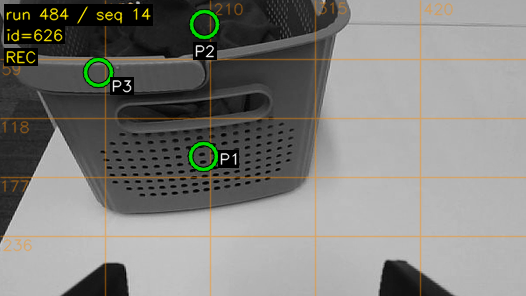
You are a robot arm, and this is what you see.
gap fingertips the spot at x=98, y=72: 23 cm
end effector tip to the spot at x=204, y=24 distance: 40 cm
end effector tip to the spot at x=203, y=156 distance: 27 cm
